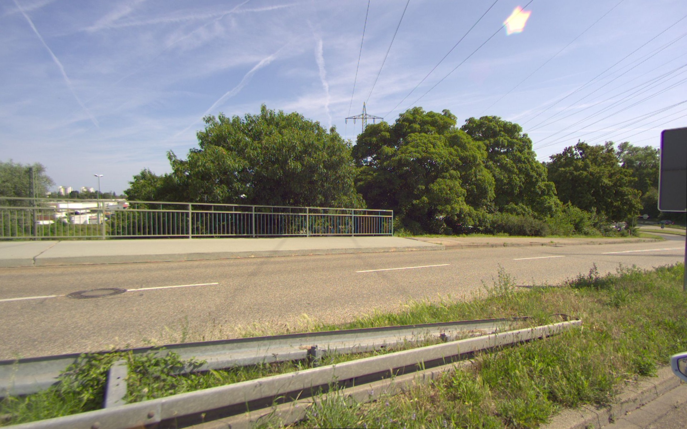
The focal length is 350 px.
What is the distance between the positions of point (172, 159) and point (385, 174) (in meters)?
14.3

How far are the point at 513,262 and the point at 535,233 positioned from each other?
15.8 metres

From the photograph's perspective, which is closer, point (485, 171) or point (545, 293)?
point (545, 293)

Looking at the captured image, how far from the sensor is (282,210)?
15.0m

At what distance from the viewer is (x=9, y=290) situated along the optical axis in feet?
20.0

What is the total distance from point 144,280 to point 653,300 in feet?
30.8

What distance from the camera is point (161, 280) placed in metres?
7.25

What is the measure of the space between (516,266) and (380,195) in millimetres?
17561

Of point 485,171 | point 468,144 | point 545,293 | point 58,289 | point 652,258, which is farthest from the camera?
point 485,171

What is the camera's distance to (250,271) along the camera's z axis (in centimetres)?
877

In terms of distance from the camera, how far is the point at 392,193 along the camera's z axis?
2983 cm

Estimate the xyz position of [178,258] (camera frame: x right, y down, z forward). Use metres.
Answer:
(-4.47, 1.06, 9.43)

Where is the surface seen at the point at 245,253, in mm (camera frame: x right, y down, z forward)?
(-2986, 1038, 10421)

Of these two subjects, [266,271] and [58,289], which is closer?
[58,289]

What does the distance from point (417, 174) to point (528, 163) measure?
38.7ft

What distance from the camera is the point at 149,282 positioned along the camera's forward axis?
7.07 m

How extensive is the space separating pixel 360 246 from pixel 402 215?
11.6 metres

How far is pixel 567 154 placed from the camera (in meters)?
43.1

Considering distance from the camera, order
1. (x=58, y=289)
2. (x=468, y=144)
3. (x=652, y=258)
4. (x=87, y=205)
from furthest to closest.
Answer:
1. (x=468, y=144)
2. (x=652, y=258)
3. (x=87, y=205)
4. (x=58, y=289)

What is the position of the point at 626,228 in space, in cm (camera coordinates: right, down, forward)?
(4202, 167, 5285)

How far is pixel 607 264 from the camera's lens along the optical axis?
10905mm

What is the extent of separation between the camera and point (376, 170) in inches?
1025

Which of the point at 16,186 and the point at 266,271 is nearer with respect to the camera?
the point at 266,271
